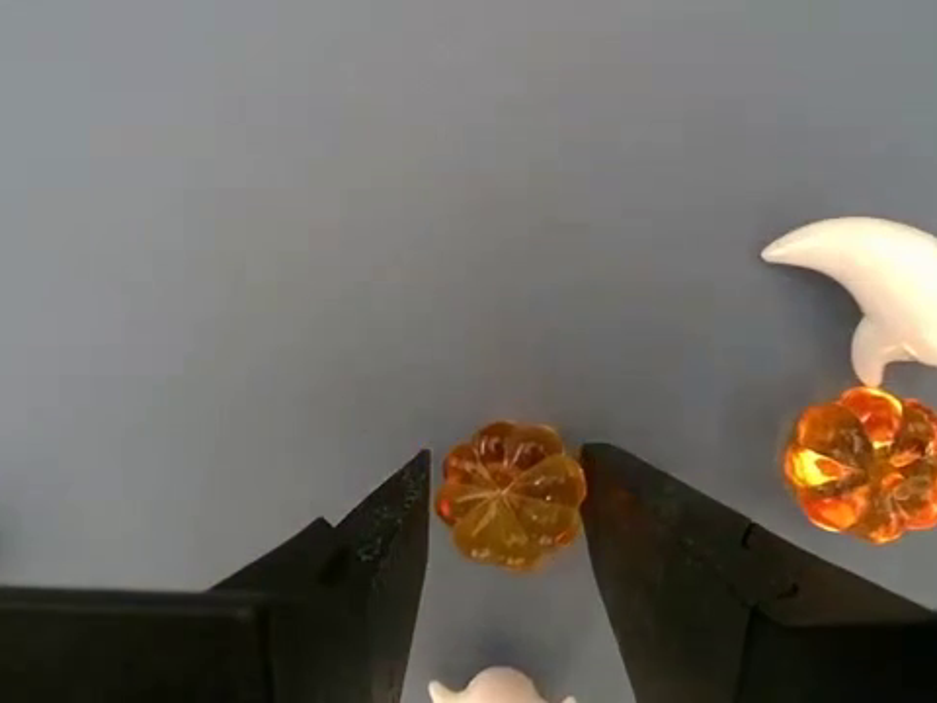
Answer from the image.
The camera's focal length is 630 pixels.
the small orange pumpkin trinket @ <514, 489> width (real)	2cm
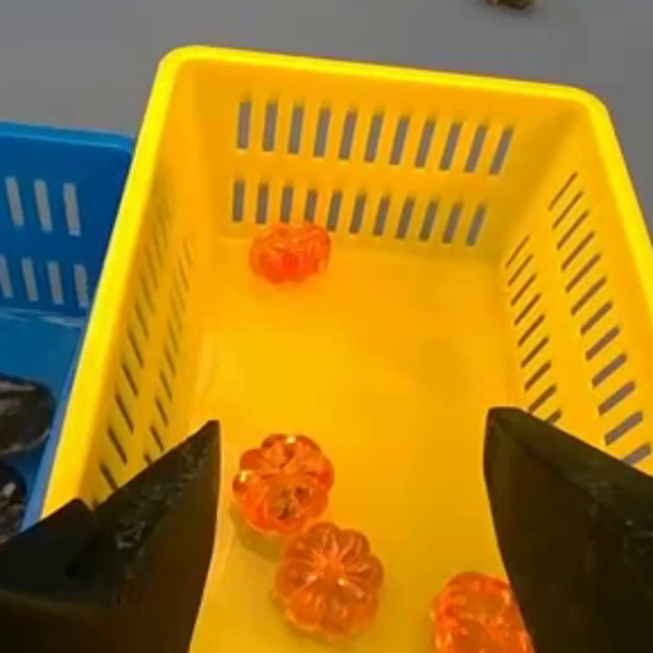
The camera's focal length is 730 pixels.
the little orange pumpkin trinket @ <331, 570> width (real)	2cm
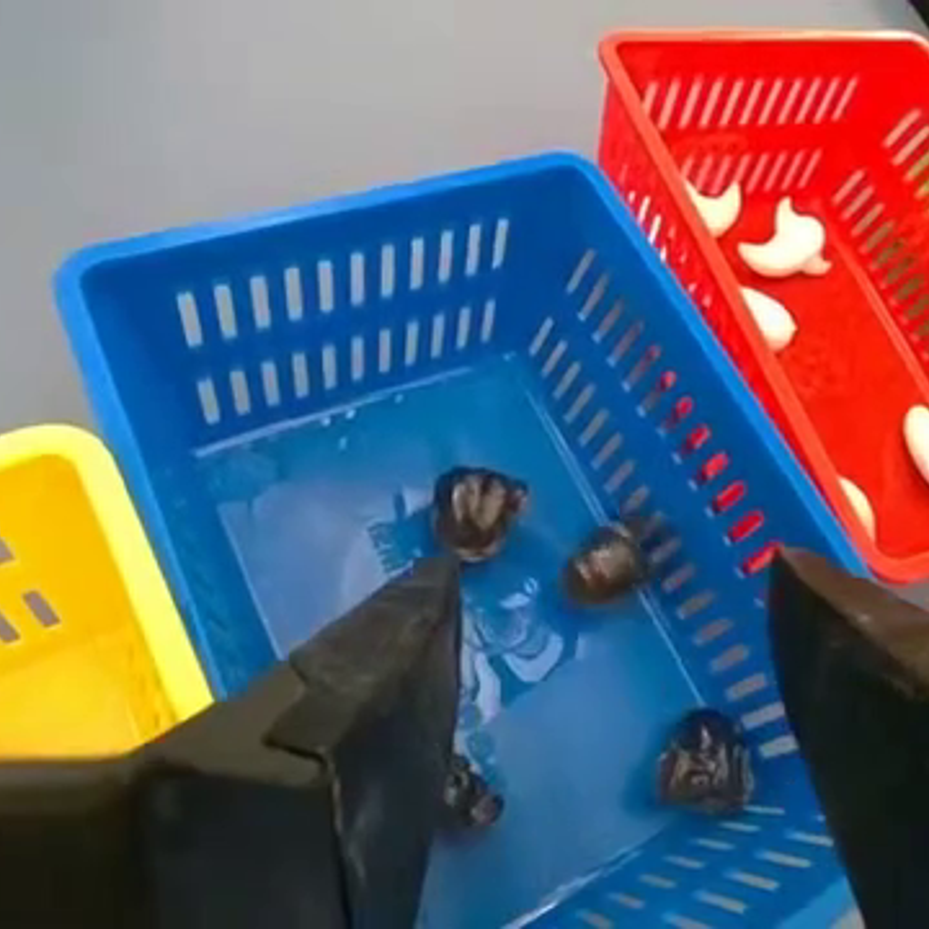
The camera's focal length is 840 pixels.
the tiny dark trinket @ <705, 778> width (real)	2cm
